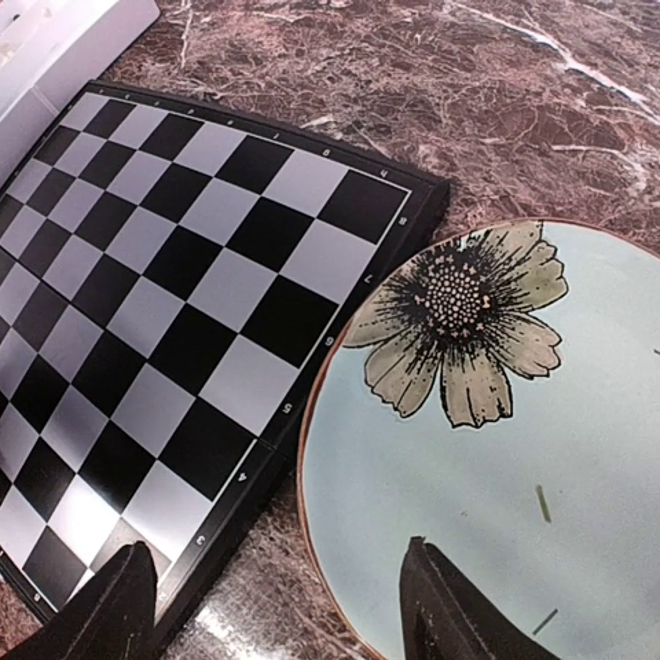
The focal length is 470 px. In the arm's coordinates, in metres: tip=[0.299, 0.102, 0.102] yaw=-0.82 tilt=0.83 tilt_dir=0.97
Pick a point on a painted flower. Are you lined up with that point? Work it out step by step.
Painted flower: pixel (448, 319)
Where the gripper would land if lowered straight down: (327, 541)
Offset right in the image ≈ 0.052 m
Offset up in the image ≈ 0.085 m
Image right, in the arm's axes = (cos(yaw), sin(yaw)) = (cos(-0.82), sin(-0.82)) = (0.682, -0.731)
Image up, in the arm's axes = (-sin(yaw), cos(yaw)) = (0.731, 0.682)
Move = offset right · image right + offset up · image up = 0.052 · (0.682, -0.731) + 0.085 · (0.731, 0.682) = (0.098, 0.020) m
New position = tip + move = (0.299, 0.102) + (0.098, 0.020) = (0.397, 0.122) m
Length of the move = √(0.098² + 0.020²) = 0.100 m
Lined up (within 0.02 m)? 0.100 ≥ 0.02, so no
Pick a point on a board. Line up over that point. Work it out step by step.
Board: pixel (128, 330)
Where the gripper would land if lowered straight down: (327, 541)
Offset right in the image ≈ -0.092 m
Offset up in the image ≈ 0.093 m
Image right, in the arm's axes = (cos(yaw), sin(yaw)) = (cos(-0.82), sin(-0.82)) = (0.682, -0.731)
Image up, in the arm's axes = (-sin(yaw), cos(yaw)) = (0.731, 0.682)
Move = offset right · image right + offset up · image up = -0.092 · (0.682, -0.731) + 0.093 · (0.731, 0.682) = (0.005, 0.131) m
New position = tip + move = (0.299, 0.102) + (0.005, 0.131) = (0.304, 0.233) m
Length of the move = √(0.005² + 0.131²) = 0.131 m
Lined up to begin with (within 0.02 m)? 0.131 ≥ 0.02, so no
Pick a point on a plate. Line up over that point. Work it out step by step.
Plate: pixel (516, 409)
Where the gripper would land if lowered straight down: (327, 541)
Offset right in the image ≈ 0.076 m
Offset up in the image ≈ 0.046 m
Image right, in the arm's axes = (cos(yaw), sin(yaw)) = (cos(-0.82), sin(-0.82)) = (0.682, -0.731)
Image up, in the arm's axes = (-sin(yaw), cos(yaw)) = (0.731, 0.682)
Move = offset right · image right + offset up · image up = 0.076 · (0.682, -0.731) + 0.046 · (0.731, 0.682) = (0.085, -0.024) m
New position = tip + move = (0.299, 0.102) + (0.085, -0.024) = (0.384, 0.078) m
Length of the move = √(0.085² + (-0.024)²) = 0.088 m
Lined up to begin with (within 0.02 m)? 0.088 ≥ 0.02, so no
